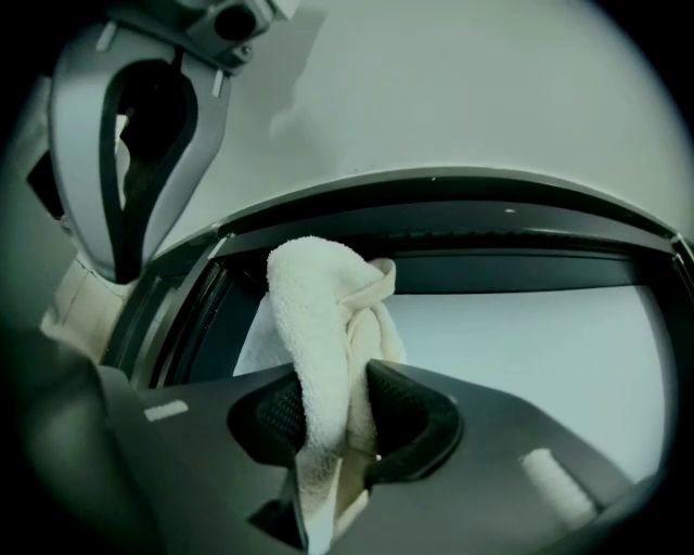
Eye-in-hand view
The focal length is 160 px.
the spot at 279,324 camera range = 8 cm
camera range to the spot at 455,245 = 11 cm
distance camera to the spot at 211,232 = 23 cm
